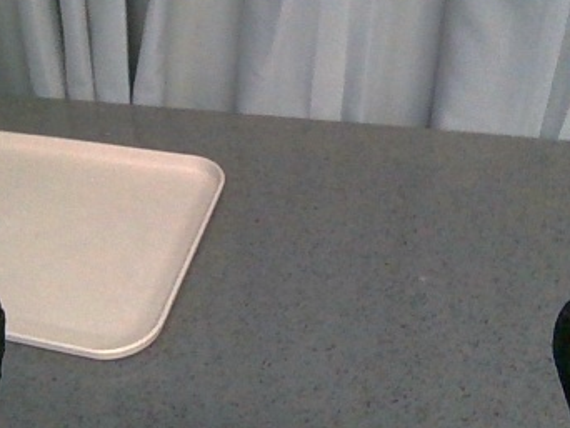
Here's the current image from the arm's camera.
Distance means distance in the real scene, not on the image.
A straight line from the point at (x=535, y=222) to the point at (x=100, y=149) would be 36.9 cm long.
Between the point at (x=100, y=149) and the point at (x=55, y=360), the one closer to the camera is the point at (x=55, y=360).
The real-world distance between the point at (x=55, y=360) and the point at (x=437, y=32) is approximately 42.6 cm.
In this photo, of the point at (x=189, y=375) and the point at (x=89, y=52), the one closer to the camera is the point at (x=189, y=375).
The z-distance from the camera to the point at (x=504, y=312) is 45.4 cm.
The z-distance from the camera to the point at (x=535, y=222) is 53.6 cm.
